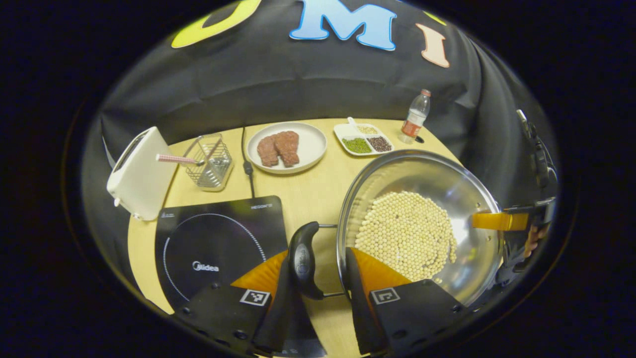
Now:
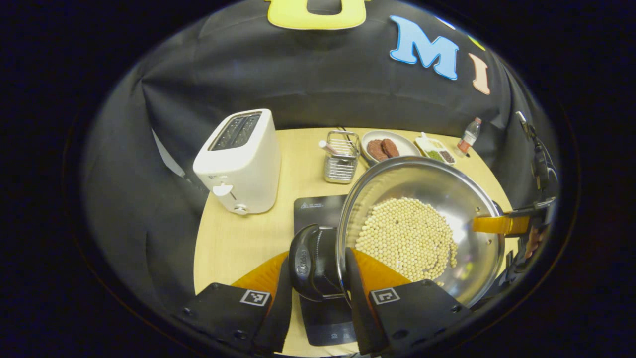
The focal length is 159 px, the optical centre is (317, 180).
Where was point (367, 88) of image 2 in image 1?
[262, 77]
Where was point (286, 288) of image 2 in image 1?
on the gripper
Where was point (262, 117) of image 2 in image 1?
[145, 136]
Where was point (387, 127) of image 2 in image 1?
[299, 117]
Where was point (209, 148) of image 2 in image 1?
[116, 170]
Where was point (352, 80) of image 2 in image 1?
[243, 73]
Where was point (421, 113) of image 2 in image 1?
[345, 94]
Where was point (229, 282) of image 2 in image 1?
[142, 275]
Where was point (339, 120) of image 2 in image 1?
[240, 119]
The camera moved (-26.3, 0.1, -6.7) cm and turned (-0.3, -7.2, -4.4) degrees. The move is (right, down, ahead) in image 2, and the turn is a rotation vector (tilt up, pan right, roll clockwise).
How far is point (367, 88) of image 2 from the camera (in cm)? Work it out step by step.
Match in image 1: (262, 77)
Lens distortion: too large to triangulate
Depth by eye ~ 44.0 cm
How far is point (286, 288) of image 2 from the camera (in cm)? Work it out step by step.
Match in image 1: it moves with the camera, so can't triangulate
Depth by eye ~ 8.2 cm
